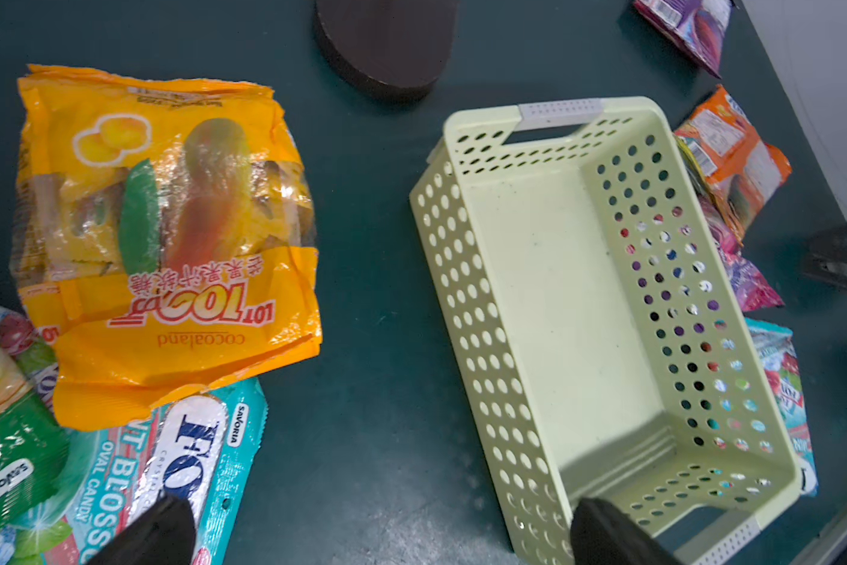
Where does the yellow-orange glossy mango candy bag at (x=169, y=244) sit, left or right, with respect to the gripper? Left, judging by the image.
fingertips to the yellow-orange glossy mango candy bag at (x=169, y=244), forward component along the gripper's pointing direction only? Estimated 14 cm.
